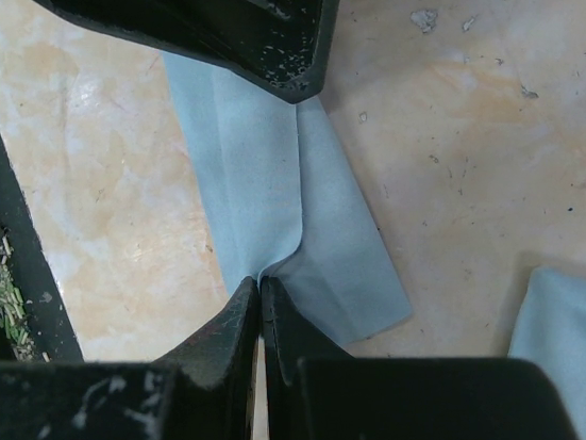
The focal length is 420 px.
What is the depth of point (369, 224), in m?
0.146
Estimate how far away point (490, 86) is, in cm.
14.1
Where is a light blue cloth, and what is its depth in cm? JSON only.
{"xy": [288, 214], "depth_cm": 14.7}
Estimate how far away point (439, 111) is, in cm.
14.4
